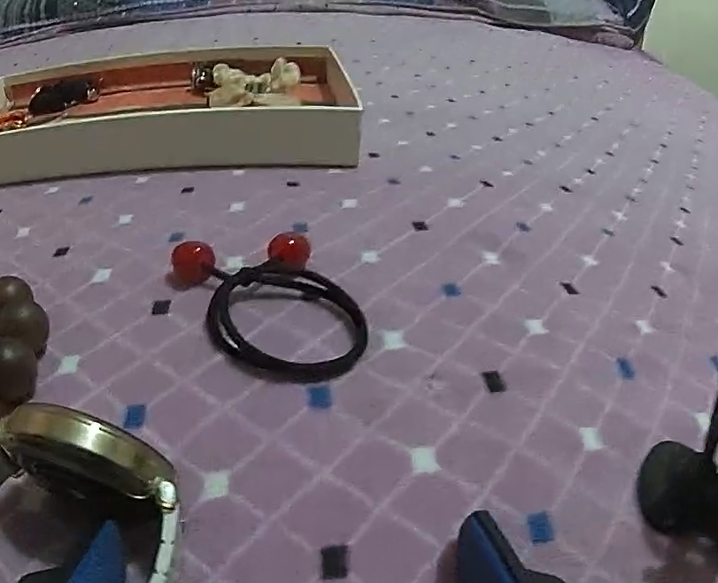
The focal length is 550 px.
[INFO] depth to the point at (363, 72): 0.55 metres.
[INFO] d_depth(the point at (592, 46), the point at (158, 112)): 0.89 metres.
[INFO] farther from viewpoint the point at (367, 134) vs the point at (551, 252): The point at (367, 134).
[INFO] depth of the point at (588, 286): 0.22 metres.
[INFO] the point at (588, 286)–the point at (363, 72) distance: 0.40 metres.
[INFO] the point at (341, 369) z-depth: 0.16 metres.
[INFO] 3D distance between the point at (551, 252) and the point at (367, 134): 0.17 metres.
